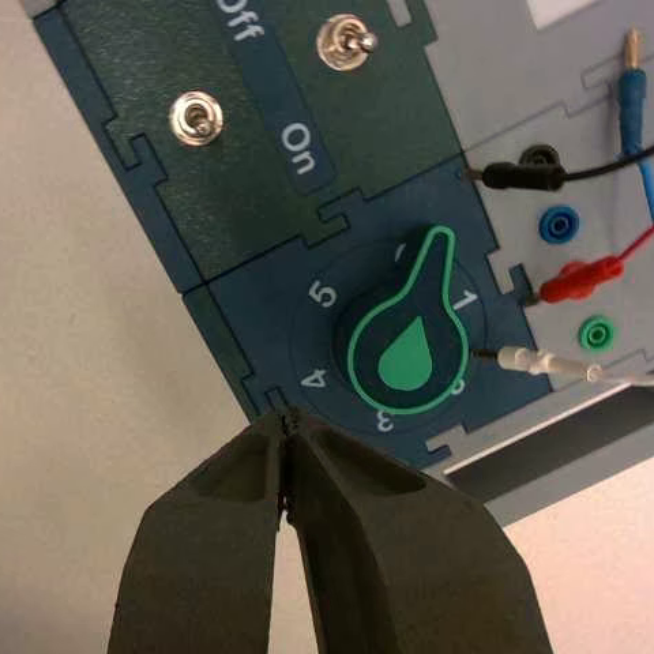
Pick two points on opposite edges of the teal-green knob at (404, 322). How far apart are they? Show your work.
Real span ≈ 3.9 cm
Edges: (338, 330), (457, 316)
Span in pixels = √((457 - 338)² + (330 - 316)²) = 120 px
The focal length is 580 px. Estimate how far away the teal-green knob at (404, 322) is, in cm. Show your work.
Distance from the camera = focal length · real span / span in pixels = 580 · 3.9 / 120 = 18.9 cm
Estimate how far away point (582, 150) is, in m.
0.199
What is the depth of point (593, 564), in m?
0.343
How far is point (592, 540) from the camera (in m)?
0.339
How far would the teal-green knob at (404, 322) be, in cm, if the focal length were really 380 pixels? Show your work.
Distance from the camera = focal length · real span / span in pixels = 380 · 3.9 / 120 = 12.3 cm
